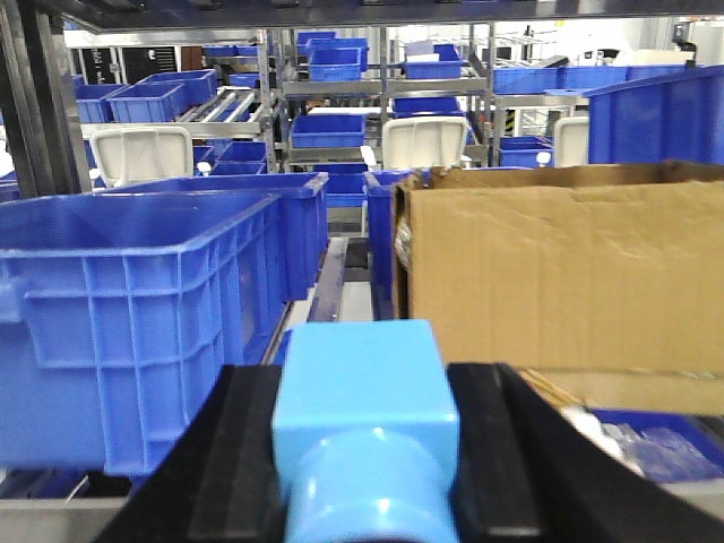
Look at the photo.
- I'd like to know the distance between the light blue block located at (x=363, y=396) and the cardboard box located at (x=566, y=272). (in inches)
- About 16.2 in, straight-line.
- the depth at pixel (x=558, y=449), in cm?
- 7.9 cm, roughly.
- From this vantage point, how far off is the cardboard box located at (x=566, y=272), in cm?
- Maybe 46.5 cm.
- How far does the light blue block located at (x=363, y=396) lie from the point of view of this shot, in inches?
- Roughly 3.5 in from the viewpoint.
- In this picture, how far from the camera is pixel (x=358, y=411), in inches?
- 3.4 in from the camera.
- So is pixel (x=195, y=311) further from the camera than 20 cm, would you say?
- Yep.
